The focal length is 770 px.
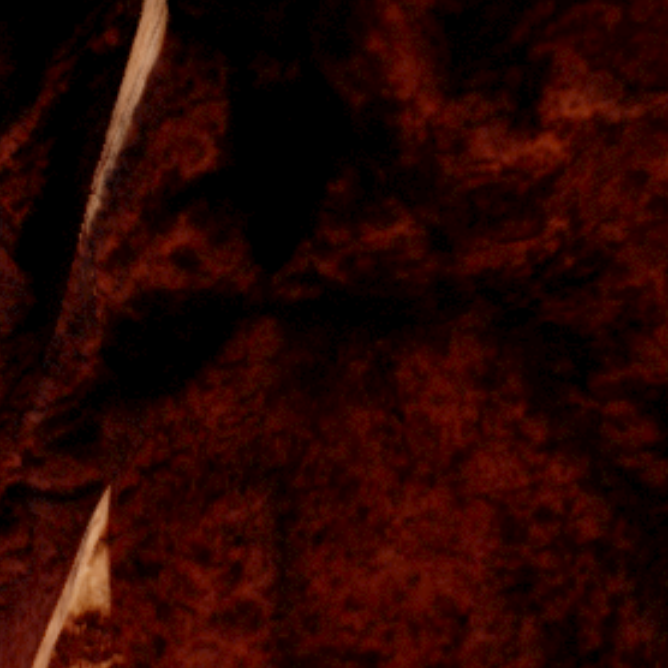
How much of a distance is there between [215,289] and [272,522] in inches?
37.6

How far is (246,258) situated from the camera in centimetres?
302

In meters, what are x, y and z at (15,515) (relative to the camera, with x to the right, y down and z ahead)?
(-2.21, 1.22, 5.25)

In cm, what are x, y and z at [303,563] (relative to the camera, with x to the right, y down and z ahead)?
(-14, 90, 321)

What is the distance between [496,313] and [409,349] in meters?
0.39

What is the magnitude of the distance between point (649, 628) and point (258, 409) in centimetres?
198

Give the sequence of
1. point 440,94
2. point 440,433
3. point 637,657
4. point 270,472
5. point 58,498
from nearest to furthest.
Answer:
point 440,94 → point 270,472 → point 440,433 → point 637,657 → point 58,498

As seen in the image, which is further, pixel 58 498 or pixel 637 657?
pixel 58 498

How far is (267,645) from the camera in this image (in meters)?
3.22

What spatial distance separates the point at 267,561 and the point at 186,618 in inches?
15.6

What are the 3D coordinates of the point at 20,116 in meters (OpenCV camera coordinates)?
(-1.92, -1.33, 4.38)

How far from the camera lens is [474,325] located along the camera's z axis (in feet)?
11.0

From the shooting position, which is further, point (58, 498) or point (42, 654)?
point (58, 498)

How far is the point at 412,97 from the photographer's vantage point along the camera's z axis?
2561 mm

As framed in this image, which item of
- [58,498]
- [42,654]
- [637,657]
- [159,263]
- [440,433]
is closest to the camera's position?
[159,263]

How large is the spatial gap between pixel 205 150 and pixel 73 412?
1891 mm

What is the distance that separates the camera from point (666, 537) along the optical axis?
3.68m

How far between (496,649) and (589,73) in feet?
7.53

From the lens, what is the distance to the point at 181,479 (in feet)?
10.6

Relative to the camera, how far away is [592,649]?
3511mm

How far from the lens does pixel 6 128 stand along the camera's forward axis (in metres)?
4.50

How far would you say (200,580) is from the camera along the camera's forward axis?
313 cm

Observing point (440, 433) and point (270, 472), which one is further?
point (440, 433)
